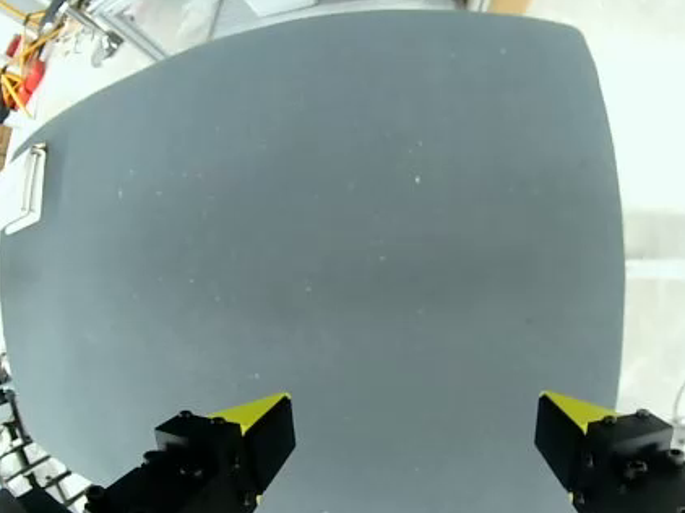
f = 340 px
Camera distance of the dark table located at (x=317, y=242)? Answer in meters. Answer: The dark table located at (x=317, y=242) sits about 0.339m away.
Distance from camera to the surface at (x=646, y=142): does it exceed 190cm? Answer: No
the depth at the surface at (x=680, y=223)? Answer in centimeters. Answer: The camera is 83.6cm from the surface at (x=680, y=223).
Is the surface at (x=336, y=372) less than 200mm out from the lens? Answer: No
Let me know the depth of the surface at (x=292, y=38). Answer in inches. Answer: 14.2in, roughly.
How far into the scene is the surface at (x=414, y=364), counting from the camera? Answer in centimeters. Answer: Somewhere near 31.3cm.
